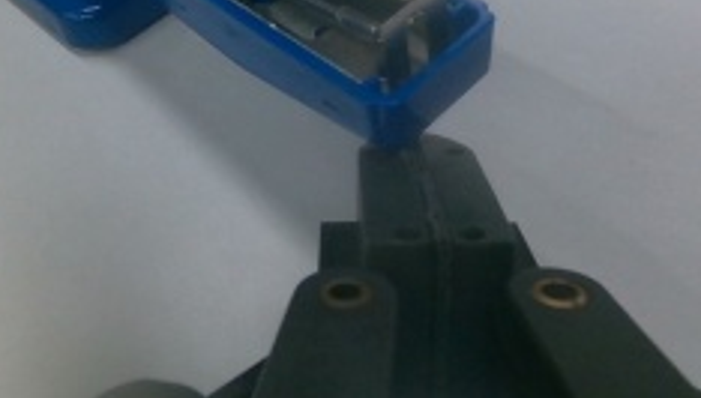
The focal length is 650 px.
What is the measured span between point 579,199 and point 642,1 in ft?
0.189

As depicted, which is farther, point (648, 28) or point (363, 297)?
point (648, 28)

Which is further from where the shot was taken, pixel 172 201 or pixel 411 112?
pixel 172 201

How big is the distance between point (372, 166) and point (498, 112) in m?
0.054

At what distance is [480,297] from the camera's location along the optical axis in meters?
0.077

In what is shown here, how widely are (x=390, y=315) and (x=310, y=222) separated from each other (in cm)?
6.1

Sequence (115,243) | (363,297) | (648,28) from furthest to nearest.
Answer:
(648,28) → (115,243) → (363,297)

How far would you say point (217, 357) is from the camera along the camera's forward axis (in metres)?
0.114

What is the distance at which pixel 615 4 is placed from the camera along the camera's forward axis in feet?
0.490

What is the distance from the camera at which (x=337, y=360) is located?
6.1 centimetres

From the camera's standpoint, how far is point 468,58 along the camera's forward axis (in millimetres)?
86

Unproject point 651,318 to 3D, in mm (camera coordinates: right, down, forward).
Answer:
(52, 21, 114)

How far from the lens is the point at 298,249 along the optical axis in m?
0.123

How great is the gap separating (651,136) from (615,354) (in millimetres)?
84

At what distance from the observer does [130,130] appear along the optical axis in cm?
13.8

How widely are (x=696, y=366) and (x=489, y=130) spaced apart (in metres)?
0.056

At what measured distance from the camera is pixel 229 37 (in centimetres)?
11.6

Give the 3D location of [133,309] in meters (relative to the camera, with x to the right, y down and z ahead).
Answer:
(-0.039, 0.020, 0.119)

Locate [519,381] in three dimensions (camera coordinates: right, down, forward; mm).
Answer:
(17, 18, 68)

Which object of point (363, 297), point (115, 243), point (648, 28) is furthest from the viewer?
point (648, 28)

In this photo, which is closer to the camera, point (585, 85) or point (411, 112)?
point (411, 112)

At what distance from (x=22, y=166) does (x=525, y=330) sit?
112 mm

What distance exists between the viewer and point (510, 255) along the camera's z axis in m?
0.077
